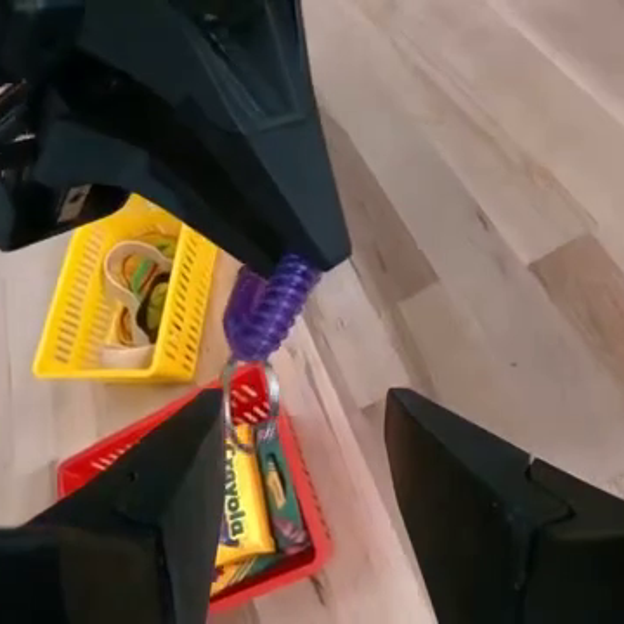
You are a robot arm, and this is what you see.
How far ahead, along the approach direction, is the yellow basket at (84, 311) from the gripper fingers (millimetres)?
Roughly 313 millimetres ahead of the tips.
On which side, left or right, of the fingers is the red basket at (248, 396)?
Left!
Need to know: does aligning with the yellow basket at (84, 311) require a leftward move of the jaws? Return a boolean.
True
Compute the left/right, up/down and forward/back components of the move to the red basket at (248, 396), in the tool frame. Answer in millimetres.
The hand-frame displacement from the fingertips to the red basket at (248, 396) is 20 millimetres to the left, 102 millimetres down and 193 millimetres forward.
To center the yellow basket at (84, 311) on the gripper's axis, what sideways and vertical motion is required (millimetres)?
Move 151 millimetres to the left and 94 millimetres down.
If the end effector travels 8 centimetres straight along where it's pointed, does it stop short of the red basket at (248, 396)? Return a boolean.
True
